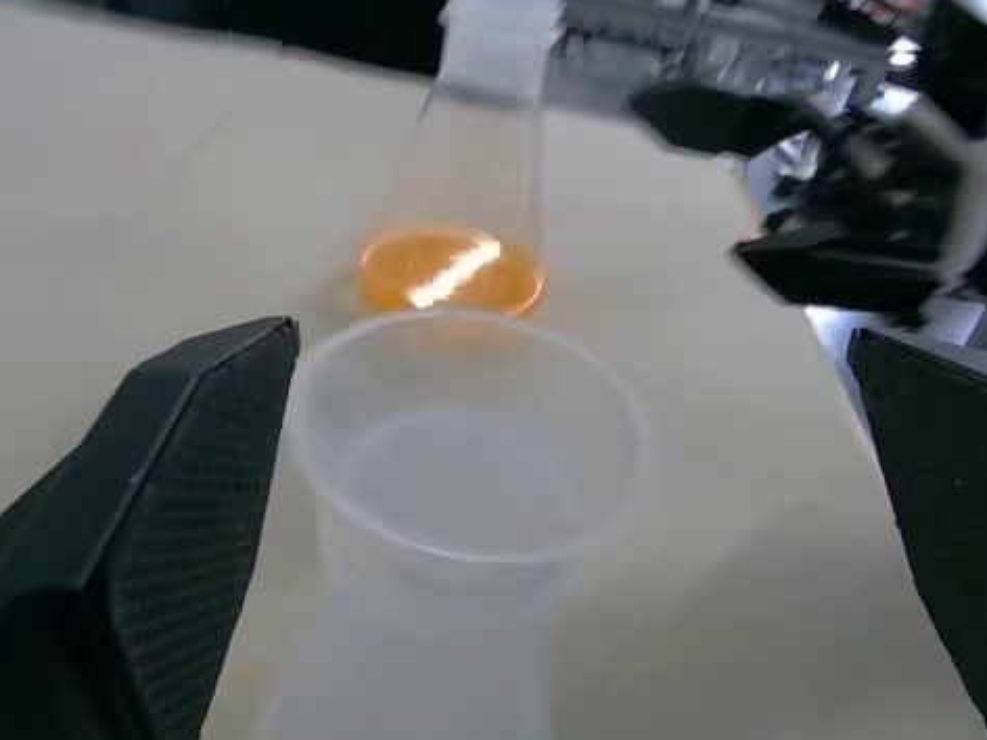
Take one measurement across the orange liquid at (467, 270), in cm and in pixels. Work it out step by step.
Real span ≈ 8.8 cm
Edges: (360, 267), (542, 273)
Apparent span = √((542 - 360)² + (273 - 267)²) = 182 px
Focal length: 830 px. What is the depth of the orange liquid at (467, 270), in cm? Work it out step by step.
Depth = focal length · real span / apparent span = 830 · 8.8 / 182 = 40.1 cm
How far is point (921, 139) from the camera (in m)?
0.280
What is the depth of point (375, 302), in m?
0.374
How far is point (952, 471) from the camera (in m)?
0.079
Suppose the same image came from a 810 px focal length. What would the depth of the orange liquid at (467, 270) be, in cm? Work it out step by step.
Depth = focal length · real span / apparent span = 810 · 8.8 / 182 = 39.2 cm
